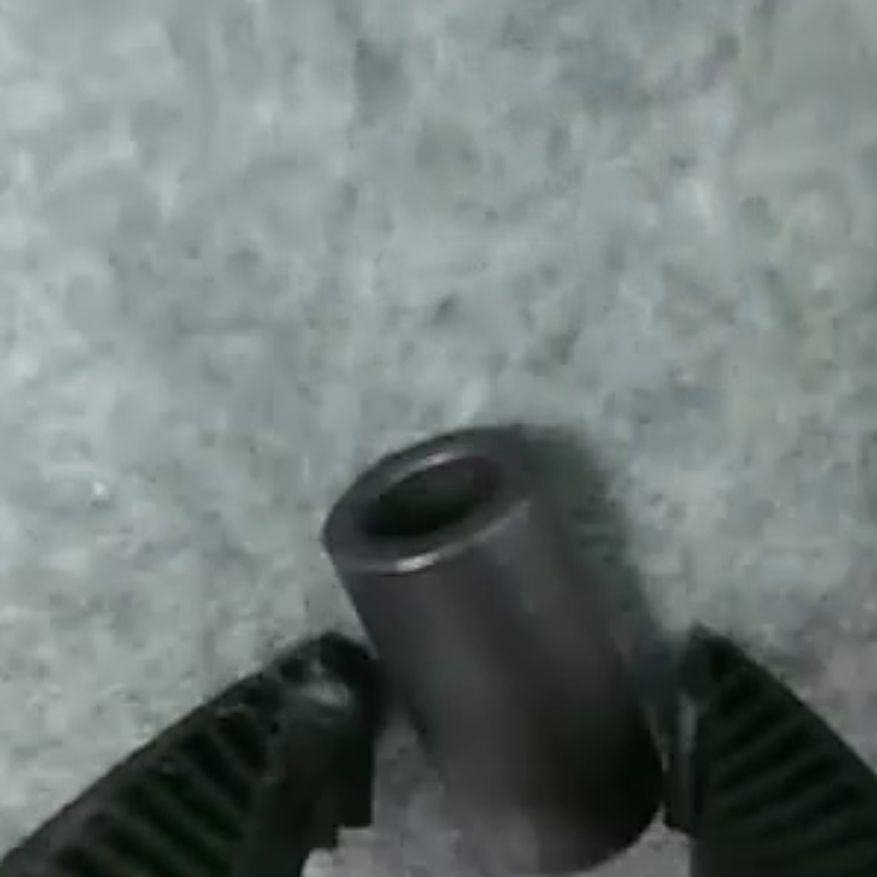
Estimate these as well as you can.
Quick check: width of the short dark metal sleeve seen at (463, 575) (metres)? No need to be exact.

0.02

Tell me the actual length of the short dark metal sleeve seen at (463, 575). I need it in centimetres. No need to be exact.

4

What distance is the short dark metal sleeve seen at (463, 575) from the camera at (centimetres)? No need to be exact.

10

